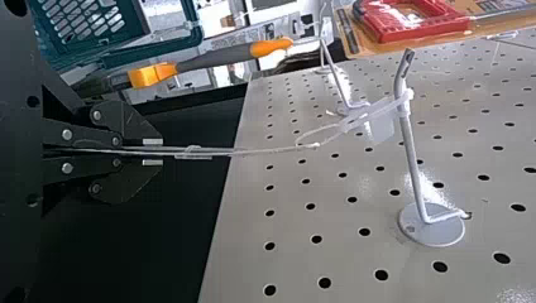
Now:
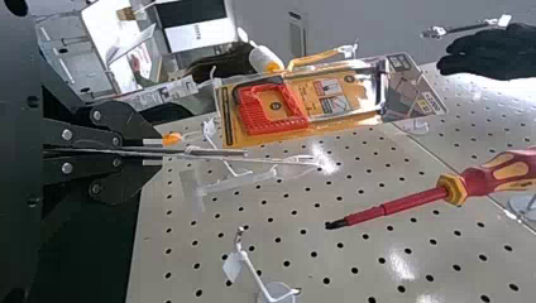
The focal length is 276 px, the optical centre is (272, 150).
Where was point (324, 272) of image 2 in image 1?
[510, 198]
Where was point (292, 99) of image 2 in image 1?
[439, 2]
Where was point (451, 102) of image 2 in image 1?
out of view
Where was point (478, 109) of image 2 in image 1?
out of view
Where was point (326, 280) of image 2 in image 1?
[518, 207]
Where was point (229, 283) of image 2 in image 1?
[353, 199]
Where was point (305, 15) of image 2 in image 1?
hidden
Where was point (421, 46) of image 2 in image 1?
out of view
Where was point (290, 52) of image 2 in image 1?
hidden
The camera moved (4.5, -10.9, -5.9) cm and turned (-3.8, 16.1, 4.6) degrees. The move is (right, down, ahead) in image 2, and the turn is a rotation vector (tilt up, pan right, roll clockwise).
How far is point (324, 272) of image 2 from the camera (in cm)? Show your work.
Same point in image 1: (510, 198)
Lens distortion: small
With the camera's turn undone = (510, 198) rotated by (3.8, -16.1, -4.6) degrees = (400, 160)
Disparity in y = 160 − 272 = -112 px
Pixels from centre = 160 − 150 = 10 px
Depth = (focal length × move down − pixels from centre × move ahead) ÷ disparity = (276 × (-10.9) − 10 × (-5.9)) ÷ (-112) = (-3008.4 − (-59)) ÷ (-112) = -2949.4 ÷ (-112) = 26.3 cm
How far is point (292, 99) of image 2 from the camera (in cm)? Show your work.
Same point in image 1: (439, 2)
Lens distortion: small
With the camera's turn undone = (439, 2) rotated by (3.8, -16.1, -4.6) degrees = (339, -13)
Disparity in y = -13 − 99 = -112 px
Pixels from centre = -13 − 150 = -163 px
Depth = (focal length × move down − pixels from centre × move ahead) ÷ disparity = (276 × (-10.9) − (-163) × (-5.9)) ÷ (-112) = (-3008.4 − 961.7) ÷ (-112) = -3970.1 ÷ (-112) = 35.4 cm
